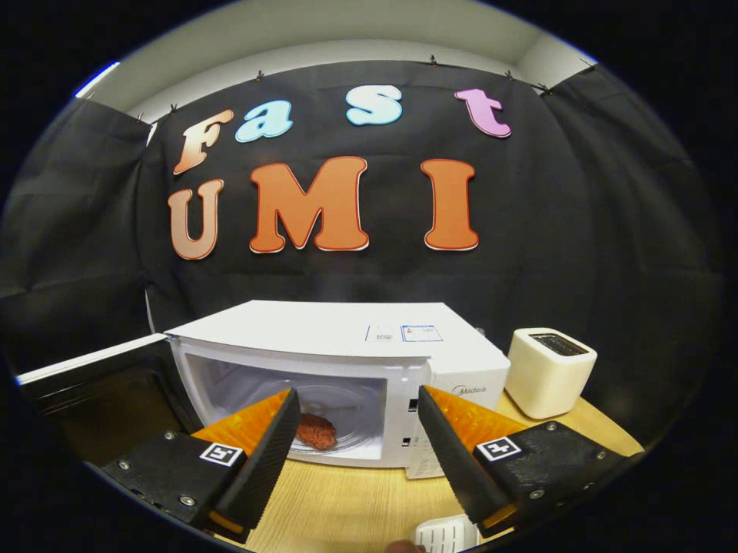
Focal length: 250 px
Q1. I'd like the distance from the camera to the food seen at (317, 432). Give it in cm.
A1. Approximately 30.0 cm.

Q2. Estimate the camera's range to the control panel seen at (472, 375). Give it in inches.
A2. That's 7.6 in.

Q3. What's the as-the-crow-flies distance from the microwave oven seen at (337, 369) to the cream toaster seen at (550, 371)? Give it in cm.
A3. The distance is about 36.9 cm.

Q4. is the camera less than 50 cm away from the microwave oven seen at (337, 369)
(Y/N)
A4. Y

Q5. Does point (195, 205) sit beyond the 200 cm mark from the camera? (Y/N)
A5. N

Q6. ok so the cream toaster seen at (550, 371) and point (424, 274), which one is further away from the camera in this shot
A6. point (424, 274)

